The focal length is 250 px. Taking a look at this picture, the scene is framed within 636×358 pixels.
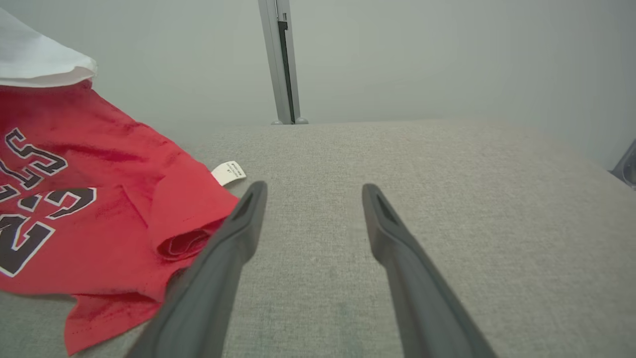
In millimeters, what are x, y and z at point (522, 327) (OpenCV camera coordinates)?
(124, 90, 136)

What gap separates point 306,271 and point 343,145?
188mm

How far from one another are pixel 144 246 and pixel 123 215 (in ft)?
0.151

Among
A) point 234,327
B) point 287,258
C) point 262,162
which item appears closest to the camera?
point 234,327

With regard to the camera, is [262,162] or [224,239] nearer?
[224,239]

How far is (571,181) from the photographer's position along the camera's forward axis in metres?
0.234

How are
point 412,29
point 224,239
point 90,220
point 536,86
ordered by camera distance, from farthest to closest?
point 536,86 → point 412,29 → point 90,220 → point 224,239

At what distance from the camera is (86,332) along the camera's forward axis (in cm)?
14.2

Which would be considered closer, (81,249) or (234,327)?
(234,327)

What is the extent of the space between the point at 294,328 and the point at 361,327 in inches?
1.61

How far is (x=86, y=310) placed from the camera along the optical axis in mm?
149

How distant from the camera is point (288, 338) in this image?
0.142m

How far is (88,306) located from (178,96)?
0.646 m

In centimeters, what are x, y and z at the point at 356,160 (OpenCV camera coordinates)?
(4.8, -1.9, 28.5)

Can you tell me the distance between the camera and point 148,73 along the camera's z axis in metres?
0.635

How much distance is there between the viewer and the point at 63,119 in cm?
23.4

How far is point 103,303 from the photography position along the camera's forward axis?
156 millimetres

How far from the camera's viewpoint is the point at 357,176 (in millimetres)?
258

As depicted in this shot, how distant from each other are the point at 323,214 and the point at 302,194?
34 mm

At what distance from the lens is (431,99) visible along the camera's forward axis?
636 mm

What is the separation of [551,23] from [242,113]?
77.9 cm

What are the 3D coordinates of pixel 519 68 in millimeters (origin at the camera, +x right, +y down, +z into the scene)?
(503, -266, 572)

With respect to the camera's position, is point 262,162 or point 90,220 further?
point 262,162
